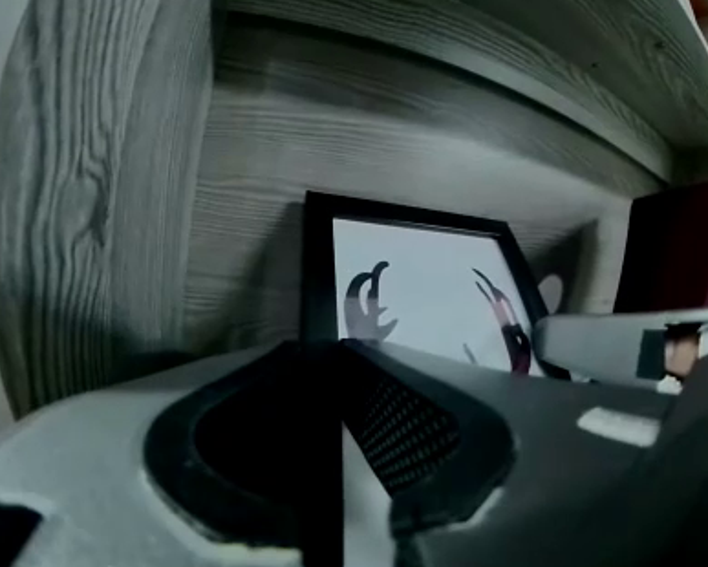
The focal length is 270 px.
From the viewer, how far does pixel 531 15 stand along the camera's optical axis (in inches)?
4.89

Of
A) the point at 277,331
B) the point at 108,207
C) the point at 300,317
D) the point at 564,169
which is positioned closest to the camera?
the point at 108,207

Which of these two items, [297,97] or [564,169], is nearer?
[297,97]

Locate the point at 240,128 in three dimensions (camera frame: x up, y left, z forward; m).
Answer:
(0.089, 0.066, 0.134)

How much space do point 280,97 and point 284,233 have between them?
0.276 feet

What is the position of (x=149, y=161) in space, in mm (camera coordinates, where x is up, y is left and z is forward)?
(40, 73, 75)

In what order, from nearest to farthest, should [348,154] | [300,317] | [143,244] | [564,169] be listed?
[143,244] → [300,317] → [348,154] → [564,169]

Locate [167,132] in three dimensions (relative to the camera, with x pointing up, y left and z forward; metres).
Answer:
(0.057, 0.074, 0.082)

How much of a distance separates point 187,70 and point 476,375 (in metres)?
0.158

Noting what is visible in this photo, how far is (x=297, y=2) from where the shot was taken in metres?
0.107

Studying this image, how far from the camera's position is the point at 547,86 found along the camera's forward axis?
0.562ft

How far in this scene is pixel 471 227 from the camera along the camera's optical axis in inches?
6.28

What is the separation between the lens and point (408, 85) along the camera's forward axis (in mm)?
154

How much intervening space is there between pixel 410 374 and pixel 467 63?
19.8cm

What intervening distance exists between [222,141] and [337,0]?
11.6 centimetres

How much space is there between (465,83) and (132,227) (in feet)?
0.735

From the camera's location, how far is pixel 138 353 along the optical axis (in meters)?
0.095

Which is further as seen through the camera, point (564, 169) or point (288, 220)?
point (564, 169)

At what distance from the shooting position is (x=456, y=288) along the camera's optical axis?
148mm

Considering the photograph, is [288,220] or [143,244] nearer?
[143,244]

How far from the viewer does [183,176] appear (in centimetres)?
11.4

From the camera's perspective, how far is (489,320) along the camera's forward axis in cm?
15.1

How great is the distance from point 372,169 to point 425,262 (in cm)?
6.9
